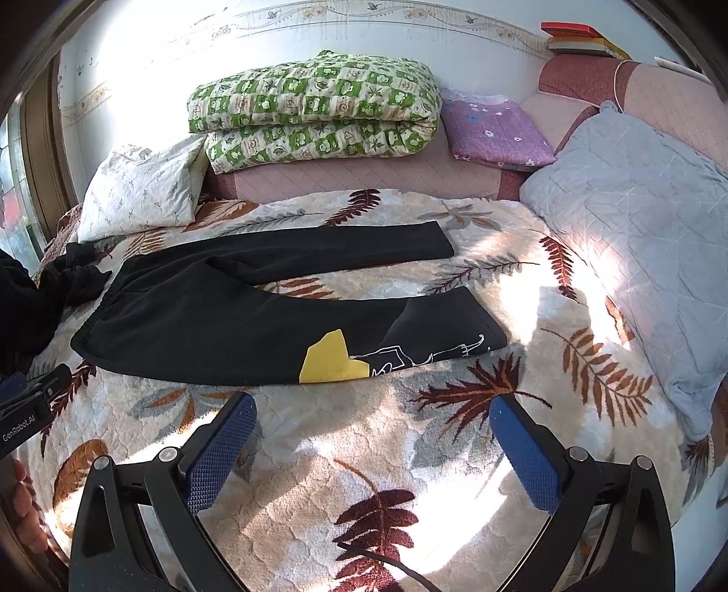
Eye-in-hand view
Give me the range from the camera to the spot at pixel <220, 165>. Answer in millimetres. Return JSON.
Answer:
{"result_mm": 479}
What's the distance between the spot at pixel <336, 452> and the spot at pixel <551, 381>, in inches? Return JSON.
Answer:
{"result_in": 8.7}
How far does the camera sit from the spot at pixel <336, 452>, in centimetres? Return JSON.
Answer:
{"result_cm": 19.7}
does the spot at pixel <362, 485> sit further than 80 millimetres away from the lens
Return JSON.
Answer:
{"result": true}
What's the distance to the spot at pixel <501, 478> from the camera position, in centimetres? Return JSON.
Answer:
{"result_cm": 17.2}
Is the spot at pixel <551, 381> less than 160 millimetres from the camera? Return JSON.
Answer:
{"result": false}
